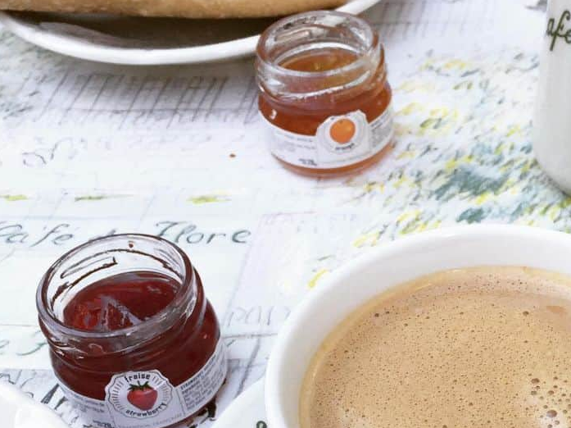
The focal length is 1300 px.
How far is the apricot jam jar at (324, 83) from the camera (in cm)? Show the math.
Opposite edges: (324, 11), (324, 176)
Actual size: about 5.0 cm
Size in the image = 176 - 11 = 165 px
Distance from the camera = focal length * actual size / size in the image = 1300 * 5.0 / 165 = 39.4 cm
